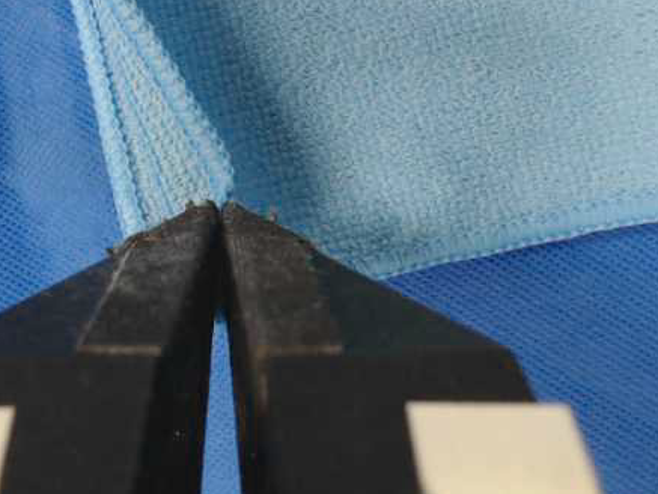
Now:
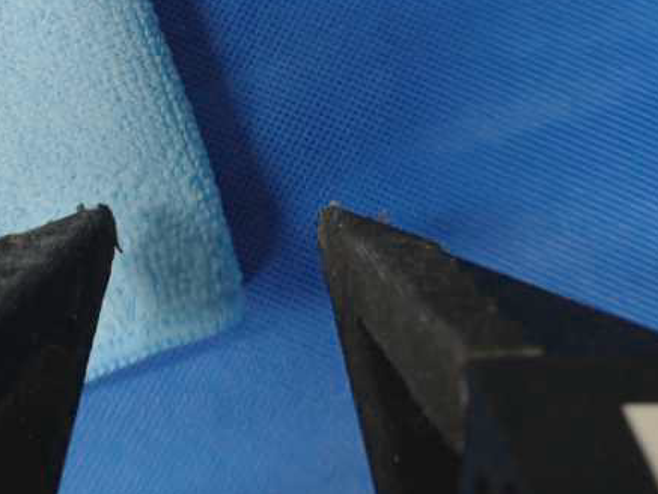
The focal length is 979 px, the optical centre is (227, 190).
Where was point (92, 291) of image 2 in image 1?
on the gripper
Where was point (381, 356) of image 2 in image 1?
on the gripper
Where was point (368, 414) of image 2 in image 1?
on the gripper
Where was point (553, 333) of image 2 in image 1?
on the gripper
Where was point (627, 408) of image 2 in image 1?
on the gripper
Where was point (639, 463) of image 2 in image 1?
on the gripper
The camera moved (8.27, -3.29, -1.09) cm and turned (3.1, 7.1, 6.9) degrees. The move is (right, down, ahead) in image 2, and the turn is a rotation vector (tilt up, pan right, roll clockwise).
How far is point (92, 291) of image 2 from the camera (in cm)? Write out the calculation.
Match in image 1: it moves with the camera, so can't triangulate
Depth ≈ 14.9 cm
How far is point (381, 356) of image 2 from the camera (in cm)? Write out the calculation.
Match in image 1: it moves with the camera, so can't triangulate
Depth ≈ 12.9 cm
